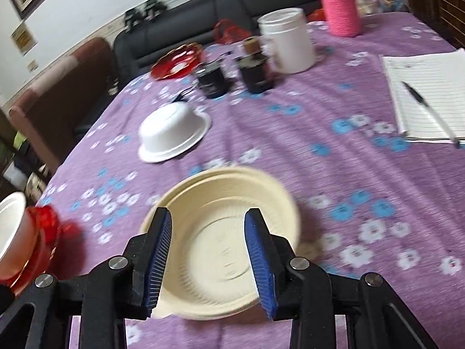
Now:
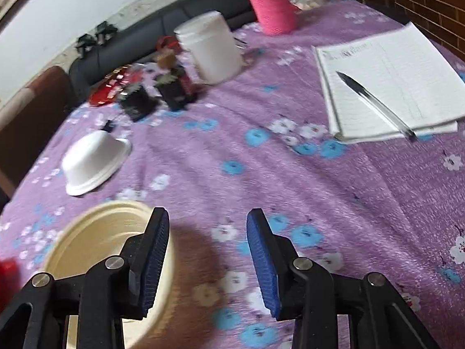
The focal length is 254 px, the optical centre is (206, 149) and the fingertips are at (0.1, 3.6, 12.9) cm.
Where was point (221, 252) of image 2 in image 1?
[317, 217]
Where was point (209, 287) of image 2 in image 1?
[309, 245]
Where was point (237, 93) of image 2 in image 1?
[315, 86]
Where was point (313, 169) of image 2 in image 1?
[388, 157]
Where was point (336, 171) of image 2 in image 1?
[403, 162]
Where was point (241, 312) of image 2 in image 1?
[336, 266]
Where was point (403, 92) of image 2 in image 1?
[453, 107]
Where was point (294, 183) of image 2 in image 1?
[375, 167]
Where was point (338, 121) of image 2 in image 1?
[404, 123]
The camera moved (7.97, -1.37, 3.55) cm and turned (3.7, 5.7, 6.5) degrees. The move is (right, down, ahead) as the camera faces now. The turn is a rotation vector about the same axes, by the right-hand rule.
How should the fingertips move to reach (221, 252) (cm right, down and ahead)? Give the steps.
In image 1: (317, 217)
Lens distortion: too large to triangulate
Estimated depth ≈ 19.1 cm
Right of the camera ≈ 1.2 cm
Down from the camera ≈ 8.2 cm
Offset = (right, down, depth) − fingertips = (1.2, 8.2, 19.1) − (0.1, 3.6, 12.9) = (1.1, 4.6, 6.2) cm
Would the fingertips close on that exact spot? no
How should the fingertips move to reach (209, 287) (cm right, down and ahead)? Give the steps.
In image 1: (309, 245)
Lens distortion: too large to triangulate
Estimated depth ≈ 17.2 cm
Right of the camera ≈ 0.3 cm
Down from the camera ≈ 10.4 cm
Offset = (right, down, depth) − fingertips = (0.3, 10.4, 17.2) − (0.1, 3.6, 12.9) = (0.2, 6.8, 4.3) cm
Would the fingertips close on that exact spot? no
